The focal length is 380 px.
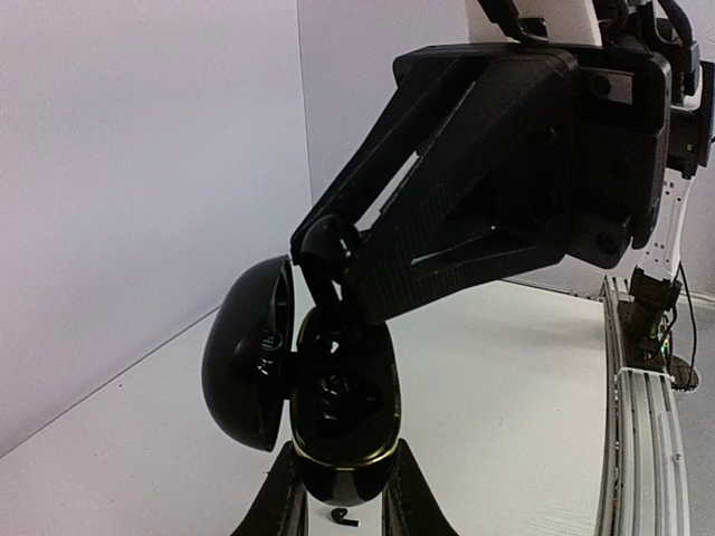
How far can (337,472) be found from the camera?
73mm

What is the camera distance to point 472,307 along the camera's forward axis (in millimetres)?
687

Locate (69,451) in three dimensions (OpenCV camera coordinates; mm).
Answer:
(-391, 268, 390)

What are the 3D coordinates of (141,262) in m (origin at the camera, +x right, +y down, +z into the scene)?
(-0.352, 0.002, 0.588)

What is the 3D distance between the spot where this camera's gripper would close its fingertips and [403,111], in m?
0.098

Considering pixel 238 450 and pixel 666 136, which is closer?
pixel 666 136

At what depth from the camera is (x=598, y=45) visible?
0.285ft

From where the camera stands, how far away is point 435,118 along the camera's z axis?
106 millimetres

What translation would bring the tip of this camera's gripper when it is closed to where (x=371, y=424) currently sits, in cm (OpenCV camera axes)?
(0.6, -1.7, -1.4)

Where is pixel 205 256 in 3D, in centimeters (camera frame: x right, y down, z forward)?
(-28.0, -1.1, 71.7)

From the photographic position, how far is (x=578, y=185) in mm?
98

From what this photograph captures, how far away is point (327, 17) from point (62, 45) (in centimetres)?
58.7

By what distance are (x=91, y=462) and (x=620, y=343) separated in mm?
830

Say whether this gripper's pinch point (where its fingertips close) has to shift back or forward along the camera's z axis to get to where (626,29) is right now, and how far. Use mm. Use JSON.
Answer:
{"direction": "forward", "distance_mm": 18}

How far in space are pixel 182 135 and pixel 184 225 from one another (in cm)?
16.4

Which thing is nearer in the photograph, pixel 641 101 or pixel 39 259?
pixel 641 101

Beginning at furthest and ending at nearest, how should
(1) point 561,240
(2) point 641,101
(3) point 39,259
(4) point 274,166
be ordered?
(4) point 274,166, (3) point 39,259, (1) point 561,240, (2) point 641,101

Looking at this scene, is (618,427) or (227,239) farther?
(227,239)

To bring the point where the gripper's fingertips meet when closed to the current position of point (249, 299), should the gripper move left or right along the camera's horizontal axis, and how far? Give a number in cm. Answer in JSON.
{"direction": "left", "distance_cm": 2.3}

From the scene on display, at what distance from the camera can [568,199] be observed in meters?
0.097

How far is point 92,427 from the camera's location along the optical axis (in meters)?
0.437

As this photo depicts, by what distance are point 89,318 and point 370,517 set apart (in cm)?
61.7

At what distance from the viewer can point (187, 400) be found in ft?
1.649

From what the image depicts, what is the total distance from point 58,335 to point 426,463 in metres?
0.556

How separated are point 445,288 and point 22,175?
0.556 m

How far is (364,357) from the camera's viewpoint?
90mm

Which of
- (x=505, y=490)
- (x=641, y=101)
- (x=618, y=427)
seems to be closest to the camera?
(x=641, y=101)
